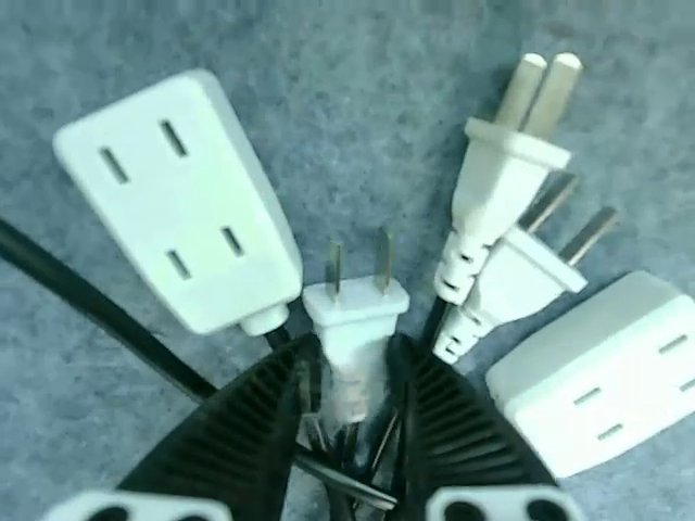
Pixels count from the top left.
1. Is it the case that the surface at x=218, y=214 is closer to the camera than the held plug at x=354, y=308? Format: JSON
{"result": true}
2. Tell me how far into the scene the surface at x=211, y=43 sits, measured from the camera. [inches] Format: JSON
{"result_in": 3.9}
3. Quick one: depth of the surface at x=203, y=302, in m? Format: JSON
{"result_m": 0.097}
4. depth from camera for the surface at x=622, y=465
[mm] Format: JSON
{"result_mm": 143}
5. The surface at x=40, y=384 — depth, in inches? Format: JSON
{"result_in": 4.9}
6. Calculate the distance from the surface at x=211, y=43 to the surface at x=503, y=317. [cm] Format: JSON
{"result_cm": 8.6}
